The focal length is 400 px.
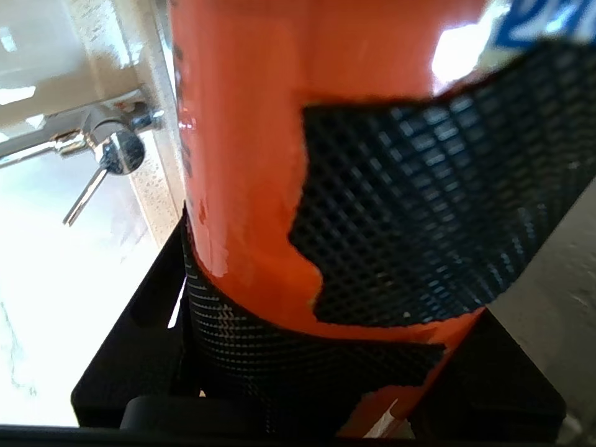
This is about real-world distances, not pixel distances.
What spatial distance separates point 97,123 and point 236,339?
1.160 feet

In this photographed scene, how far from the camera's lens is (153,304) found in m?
0.09

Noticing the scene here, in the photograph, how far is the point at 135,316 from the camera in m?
0.09

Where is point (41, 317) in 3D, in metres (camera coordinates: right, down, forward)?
(-0.385, 0.141, 0.566)

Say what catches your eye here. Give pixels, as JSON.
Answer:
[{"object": "bottle", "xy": [246, 156]}]

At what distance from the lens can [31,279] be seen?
0.53m

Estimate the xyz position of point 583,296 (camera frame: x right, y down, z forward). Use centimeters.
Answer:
(22.3, 5.7, 33.6)

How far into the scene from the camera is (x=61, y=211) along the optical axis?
49.6cm

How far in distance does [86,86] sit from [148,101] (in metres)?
0.08

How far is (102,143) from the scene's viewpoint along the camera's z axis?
0.35 m

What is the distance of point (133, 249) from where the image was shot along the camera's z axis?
59.4 centimetres

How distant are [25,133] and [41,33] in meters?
0.10

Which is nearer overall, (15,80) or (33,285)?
(15,80)

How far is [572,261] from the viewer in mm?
332

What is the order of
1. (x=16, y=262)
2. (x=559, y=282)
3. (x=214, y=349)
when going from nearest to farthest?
(x=214, y=349)
(x=559, y=282)
(x=16, y=262)

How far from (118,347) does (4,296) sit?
0.58m

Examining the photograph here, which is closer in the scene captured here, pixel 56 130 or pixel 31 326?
pixel 56 130

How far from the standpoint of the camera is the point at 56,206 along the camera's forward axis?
490 millimetres
